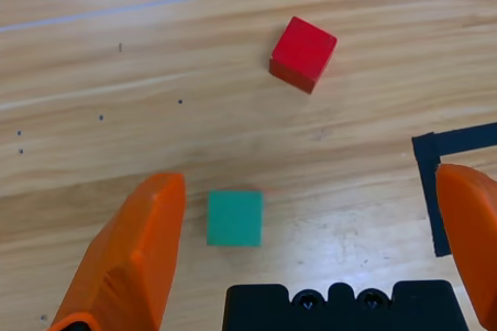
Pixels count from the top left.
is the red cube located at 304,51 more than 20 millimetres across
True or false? True
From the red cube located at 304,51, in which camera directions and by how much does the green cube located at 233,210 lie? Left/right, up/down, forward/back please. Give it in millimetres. 52 millimetres left; 121 millimetres down; 14 millimetres back
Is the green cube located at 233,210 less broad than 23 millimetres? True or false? False
